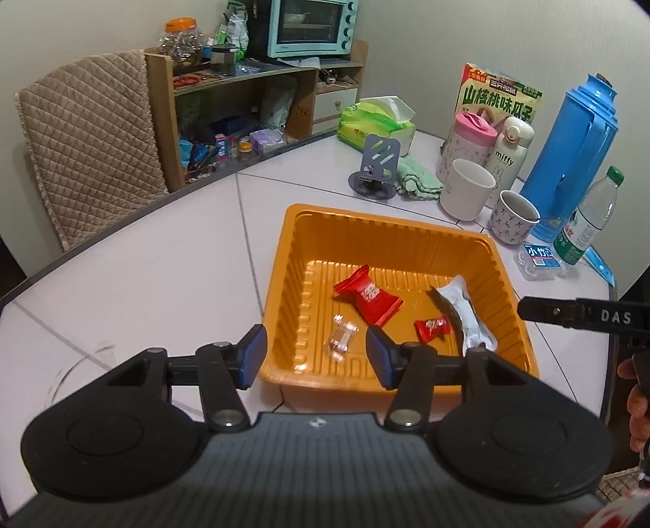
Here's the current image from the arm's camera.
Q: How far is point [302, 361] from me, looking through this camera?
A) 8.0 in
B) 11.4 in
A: B)
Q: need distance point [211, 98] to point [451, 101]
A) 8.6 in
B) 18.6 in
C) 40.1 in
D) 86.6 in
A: C)
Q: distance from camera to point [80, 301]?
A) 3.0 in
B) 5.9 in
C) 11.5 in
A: C)
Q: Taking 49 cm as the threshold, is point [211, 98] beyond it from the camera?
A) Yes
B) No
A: A)
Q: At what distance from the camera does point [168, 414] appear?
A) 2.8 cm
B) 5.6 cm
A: B)
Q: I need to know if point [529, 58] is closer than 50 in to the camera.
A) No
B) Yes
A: B)
